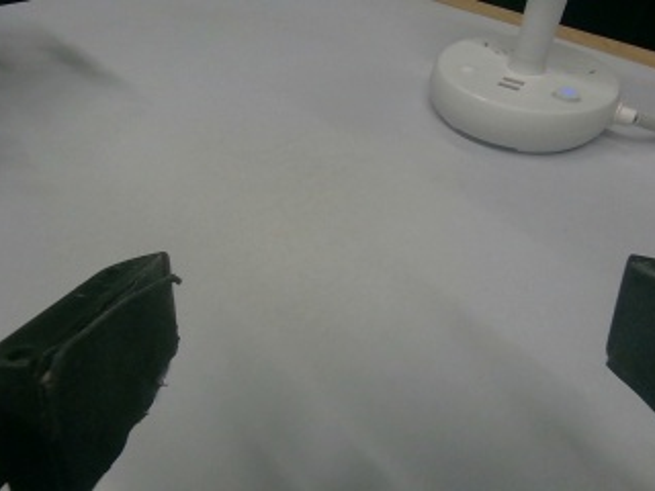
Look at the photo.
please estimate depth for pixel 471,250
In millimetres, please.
Its depth is about 210 millimetres.
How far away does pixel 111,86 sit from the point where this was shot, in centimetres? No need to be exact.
Close to 33 centimetres.
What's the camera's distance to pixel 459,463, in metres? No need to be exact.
0.14 metres.
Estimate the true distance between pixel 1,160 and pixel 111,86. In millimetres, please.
My estimate is 98 millimetres.
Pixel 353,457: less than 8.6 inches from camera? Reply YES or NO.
YES
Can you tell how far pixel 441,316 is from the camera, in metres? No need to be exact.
Looks like 0.18 metres.
